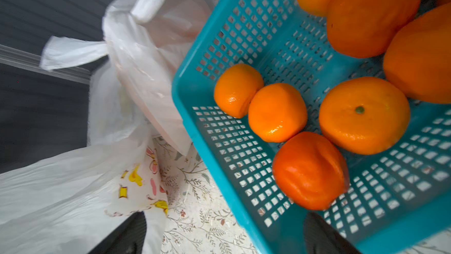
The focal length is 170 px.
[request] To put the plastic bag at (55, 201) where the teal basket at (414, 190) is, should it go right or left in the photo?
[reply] right
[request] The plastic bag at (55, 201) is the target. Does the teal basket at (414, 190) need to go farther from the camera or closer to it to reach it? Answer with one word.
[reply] farther
